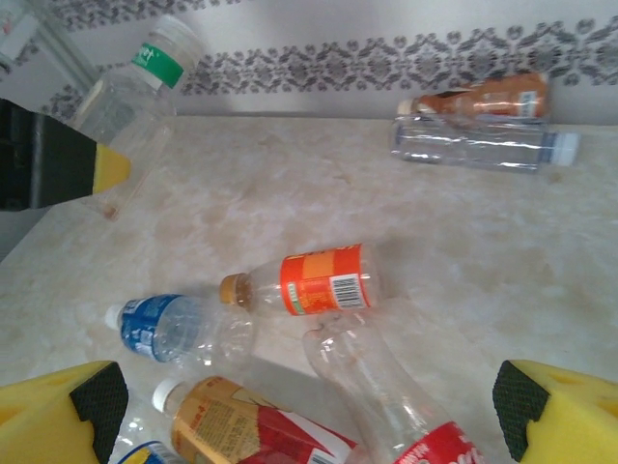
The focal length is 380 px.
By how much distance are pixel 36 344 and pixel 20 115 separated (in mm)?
359

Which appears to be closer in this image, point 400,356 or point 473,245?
point 400,356

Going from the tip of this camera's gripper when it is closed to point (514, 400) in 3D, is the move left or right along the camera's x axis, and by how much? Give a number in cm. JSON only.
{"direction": "right", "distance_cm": 4.6}

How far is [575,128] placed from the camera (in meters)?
0.411

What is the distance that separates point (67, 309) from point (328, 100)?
455 mm

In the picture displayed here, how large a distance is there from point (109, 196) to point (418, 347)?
27.7 centimetres

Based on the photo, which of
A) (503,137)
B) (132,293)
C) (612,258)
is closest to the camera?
(612,258)

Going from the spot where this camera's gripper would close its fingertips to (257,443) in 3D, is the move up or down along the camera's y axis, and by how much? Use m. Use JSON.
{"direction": "down", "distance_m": 0.105}

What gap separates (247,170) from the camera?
0.545 meters

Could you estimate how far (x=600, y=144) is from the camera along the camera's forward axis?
0.390 m

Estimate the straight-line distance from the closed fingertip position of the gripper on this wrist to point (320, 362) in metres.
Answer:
0.214

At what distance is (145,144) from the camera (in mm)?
292

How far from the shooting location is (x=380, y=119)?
1.708ft

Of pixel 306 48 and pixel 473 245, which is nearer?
pixel 473 245

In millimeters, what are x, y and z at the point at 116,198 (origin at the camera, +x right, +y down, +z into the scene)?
(-148, -29, 290)

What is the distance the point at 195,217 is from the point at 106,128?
246 mm

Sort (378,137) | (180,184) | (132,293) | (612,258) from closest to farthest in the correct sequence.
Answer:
(612,258), (132,293), (378,137), (180,184)

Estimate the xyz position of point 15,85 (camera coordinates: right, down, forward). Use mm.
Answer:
(-496, -254, 635)

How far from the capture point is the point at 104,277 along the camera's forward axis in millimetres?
503

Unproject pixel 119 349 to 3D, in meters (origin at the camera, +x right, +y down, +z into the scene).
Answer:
(-0.213, 0.127, 0.423)

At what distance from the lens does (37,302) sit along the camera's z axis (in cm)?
51.6

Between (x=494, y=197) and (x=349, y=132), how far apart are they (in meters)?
0.217

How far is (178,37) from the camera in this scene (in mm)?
285

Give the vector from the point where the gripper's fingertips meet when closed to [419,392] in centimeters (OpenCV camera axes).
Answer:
(7.8, 7.6, 17.4)

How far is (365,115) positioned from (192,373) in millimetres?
405

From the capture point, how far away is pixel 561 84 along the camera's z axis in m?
0.405

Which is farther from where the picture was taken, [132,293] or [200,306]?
[132,293]
